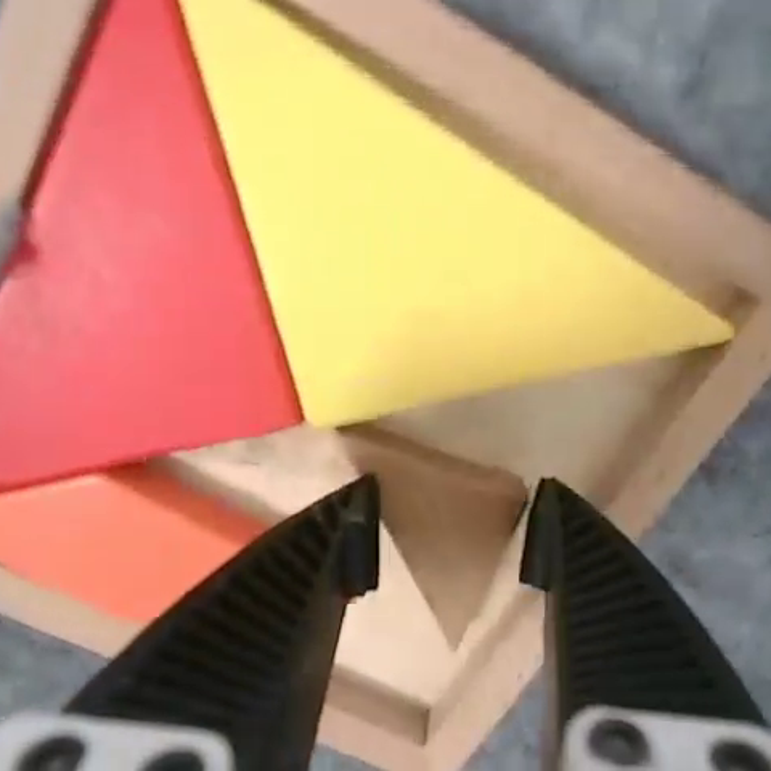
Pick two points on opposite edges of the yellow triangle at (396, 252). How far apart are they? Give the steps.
Physical size ≈ 4.7 cm
Edge pixels: (300, 392), (469, 148)
Size in pixels = √((469 − 300)² + (392 − 148)²) = 297 px
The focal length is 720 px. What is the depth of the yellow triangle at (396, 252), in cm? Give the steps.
Distance from the camera = focal length × physical size ÷ size in pixels = 720 × 4.7 ÷ 297 = 11.4 cm
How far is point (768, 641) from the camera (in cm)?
14.3
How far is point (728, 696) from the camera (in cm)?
8.1
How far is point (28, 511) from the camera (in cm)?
12.5
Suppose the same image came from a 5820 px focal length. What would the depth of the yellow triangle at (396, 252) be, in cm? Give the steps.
Distance from the camera = focal length × physical size ÷ size in pixels = 5820 × 4.7 ÷ 297 = 92.1 cm
